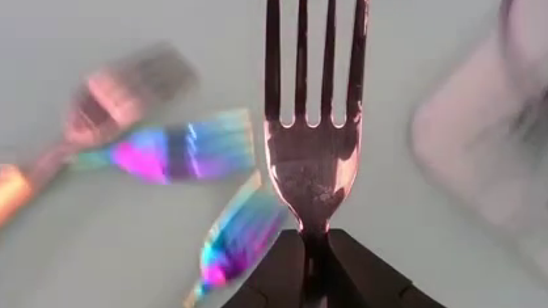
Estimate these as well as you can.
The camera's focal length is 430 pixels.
The orange-handled silver fork at (310, 130) — depth?
=> About 4.2 inches.
From the camera, how far is the point at (547, 205)?
=> About 8.5 inches.
I want to know how far the orange-handled silver fork at (310, 130) is from the point at (547, 205).
=> About 6.8 inches.
So how far away from us is the point at (106, 58) in this picture?
=> About 8.9 inches.
What's the depth to the point at (231, 210)?
=> About 8.3 inches.
Could you estimate how far the point at (97, 4) is from the camera?
=> About 9.2 inches.
